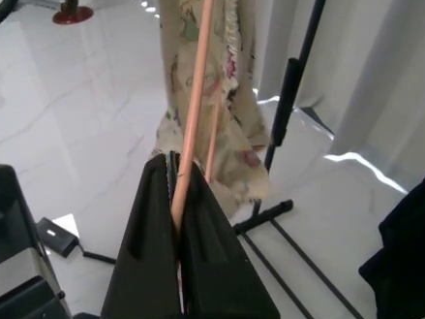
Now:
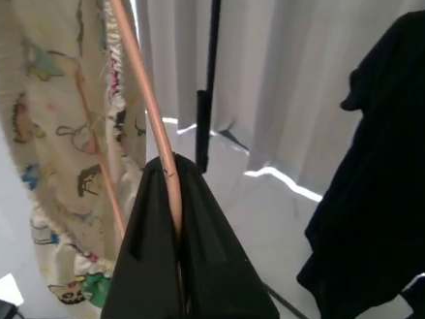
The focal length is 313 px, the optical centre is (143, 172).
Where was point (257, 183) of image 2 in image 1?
[334, 168]
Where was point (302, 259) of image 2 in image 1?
[370, 252]
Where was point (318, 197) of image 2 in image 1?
[405, 192]
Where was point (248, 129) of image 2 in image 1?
[338, 111]
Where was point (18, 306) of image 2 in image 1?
[79, 239]
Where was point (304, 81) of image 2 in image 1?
[420, 62]
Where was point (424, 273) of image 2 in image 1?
out of view
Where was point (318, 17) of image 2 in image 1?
out of view
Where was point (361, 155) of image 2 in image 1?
out of view
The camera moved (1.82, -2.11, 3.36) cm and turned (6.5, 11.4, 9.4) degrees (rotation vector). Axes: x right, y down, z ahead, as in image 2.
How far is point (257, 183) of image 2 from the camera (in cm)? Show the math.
In image 1: (334, 168)
Lens distortion: small
With the camera's turn undone = (334, 168) rotated by (-6.5, -11.4, -9.4) degrees = (257, 179)
Parallax in y = 179 - 183 = -4 px, too small to triangulate
Depth ≈ 155.3 cm
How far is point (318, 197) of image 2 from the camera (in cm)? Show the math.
In image 1: (405, 192)
Lens distortion: too large to triangulate
Depth ≈ 140.3 cm
